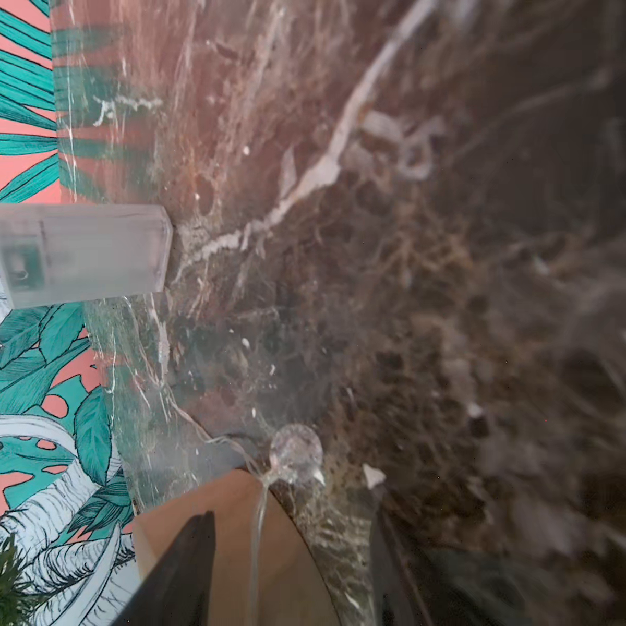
the translucent box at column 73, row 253 vertical alignment error from the gripper's centerline, hand camera - 4 cm up
the translucent box ahead of fingertips along the tool axis - 10 cm
sideways move to the translucent box - 11 cm left
